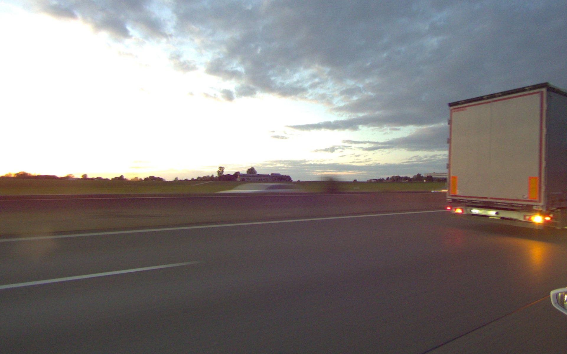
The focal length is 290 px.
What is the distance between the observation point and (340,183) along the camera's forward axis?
14.4 m

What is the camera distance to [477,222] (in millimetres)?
10341

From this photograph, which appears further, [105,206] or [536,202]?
[105,206]

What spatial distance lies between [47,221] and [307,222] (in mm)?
7271

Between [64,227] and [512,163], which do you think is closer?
[512,163]

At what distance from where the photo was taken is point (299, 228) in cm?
862

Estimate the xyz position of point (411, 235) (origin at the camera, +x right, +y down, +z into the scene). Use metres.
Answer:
(3.49, 1.51, 8.09)

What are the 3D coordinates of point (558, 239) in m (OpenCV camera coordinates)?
(7.26, 1.54, 7.73)

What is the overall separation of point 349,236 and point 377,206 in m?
6.67

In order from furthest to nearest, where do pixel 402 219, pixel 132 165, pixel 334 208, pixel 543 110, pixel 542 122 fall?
1. pixel 132 165
2. pixel 334 208
3. pixel 402 219
4. pixel 543 110
5. pixel 542 122

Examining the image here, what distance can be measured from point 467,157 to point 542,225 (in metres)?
2.56

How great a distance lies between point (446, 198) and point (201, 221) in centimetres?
733

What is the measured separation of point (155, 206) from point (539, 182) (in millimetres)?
10534

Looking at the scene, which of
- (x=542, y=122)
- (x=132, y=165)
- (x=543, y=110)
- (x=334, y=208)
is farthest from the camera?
(x=132, y=165)

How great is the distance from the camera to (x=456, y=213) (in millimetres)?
8105

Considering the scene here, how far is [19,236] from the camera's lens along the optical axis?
6.97 meters

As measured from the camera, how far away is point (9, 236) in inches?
270

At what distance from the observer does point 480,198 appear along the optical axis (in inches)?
255

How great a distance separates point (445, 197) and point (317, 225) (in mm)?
3730

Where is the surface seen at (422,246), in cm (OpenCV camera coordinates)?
(311, 148, 662)

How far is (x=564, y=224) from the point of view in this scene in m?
8.58

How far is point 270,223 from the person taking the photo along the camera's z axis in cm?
952

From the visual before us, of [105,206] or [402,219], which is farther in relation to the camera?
[402,219]
